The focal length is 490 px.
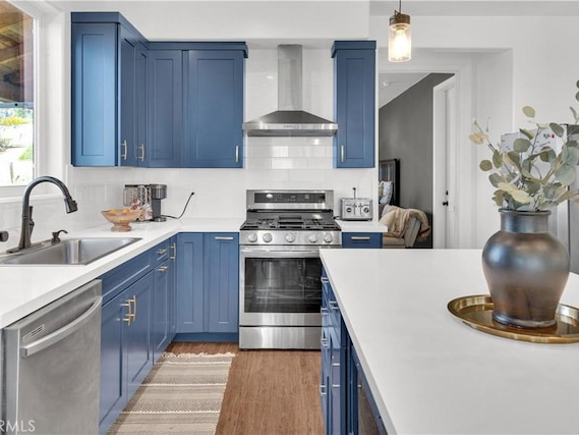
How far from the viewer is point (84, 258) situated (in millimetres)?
2792

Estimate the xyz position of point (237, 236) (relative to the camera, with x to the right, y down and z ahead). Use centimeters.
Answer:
(-39, 14, 361)

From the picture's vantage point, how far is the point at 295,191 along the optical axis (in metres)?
4.23

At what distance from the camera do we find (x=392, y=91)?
25.5 ft

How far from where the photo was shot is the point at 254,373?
315 centimetres

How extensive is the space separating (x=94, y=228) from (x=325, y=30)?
2.32m

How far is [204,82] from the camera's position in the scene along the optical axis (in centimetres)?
393

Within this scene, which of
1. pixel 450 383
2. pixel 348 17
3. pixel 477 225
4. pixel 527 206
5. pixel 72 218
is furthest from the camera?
pixel 477 225

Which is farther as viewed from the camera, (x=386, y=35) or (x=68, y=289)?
(x=386, y=35)

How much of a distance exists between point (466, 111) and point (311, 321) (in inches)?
111

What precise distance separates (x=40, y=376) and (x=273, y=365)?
2002mm

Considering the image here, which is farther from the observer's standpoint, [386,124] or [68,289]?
[386,124]

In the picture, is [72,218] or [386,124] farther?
[386,124]

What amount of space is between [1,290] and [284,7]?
10.2ft

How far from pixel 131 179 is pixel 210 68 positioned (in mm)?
1179

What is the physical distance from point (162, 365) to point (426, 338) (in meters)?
2.59

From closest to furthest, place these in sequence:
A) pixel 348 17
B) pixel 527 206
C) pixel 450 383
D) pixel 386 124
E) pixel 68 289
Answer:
pixel 450 383 < pixel 527 206 < pixel 68 289 < pixel 348 17 < pixel 386 124

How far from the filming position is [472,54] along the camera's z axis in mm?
4834

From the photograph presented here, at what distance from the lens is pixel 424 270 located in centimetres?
183

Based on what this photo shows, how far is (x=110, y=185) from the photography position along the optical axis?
3.83 metres

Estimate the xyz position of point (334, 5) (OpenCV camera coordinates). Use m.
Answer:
(0.35, -1.67, 3.84)

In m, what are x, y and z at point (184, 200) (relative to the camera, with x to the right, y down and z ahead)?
(-0.92, -0.15, 4.29)

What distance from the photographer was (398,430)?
0.66m
